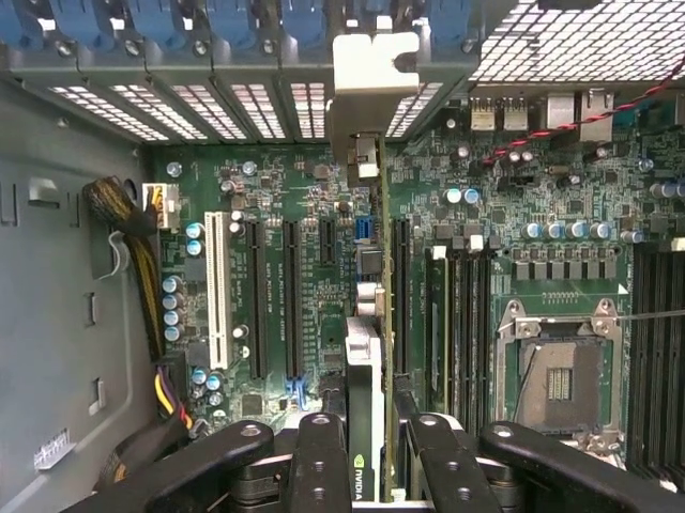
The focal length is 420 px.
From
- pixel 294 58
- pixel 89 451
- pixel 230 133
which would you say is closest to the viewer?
pixel 294 58

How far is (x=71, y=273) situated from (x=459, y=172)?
198 mm

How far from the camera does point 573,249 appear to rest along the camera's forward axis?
0.802ft

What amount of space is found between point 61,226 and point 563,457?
0.592ft

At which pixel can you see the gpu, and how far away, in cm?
[363,357], 13.6 cm

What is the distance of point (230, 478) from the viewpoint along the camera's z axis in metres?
0.092

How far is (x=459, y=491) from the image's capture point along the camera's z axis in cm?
7.7

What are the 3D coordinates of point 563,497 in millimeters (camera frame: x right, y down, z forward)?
(45, 48, 85)

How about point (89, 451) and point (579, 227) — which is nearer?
point (89, 451)

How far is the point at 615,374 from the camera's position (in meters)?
0.250

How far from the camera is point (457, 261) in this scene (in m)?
0.237

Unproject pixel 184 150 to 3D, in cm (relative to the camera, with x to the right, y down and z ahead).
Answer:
(-8.7, -6.2, 23.4)

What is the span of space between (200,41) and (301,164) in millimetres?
115

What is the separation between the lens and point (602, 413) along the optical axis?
0.252 metres

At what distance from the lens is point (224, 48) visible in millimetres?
126

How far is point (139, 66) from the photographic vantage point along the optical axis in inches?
4.99

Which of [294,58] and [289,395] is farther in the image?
[289,395]

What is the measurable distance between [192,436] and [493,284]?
192mm
